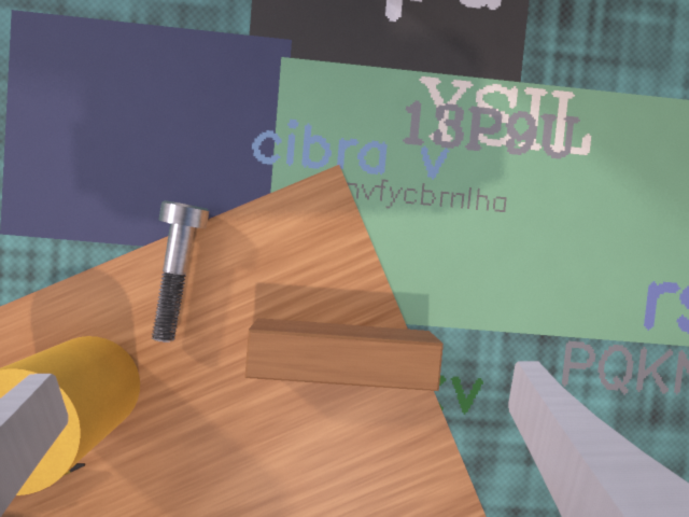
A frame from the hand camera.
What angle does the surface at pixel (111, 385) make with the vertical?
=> 0 degrees
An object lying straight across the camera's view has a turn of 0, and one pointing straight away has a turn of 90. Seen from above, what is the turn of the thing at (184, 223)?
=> 79 degrees
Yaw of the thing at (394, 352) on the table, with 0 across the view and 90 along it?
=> 5 degrees
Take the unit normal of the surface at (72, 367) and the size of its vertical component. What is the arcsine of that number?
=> 0 degrees
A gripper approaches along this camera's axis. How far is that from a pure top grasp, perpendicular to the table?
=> 4 degrees
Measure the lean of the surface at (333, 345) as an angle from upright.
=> 90 degrees
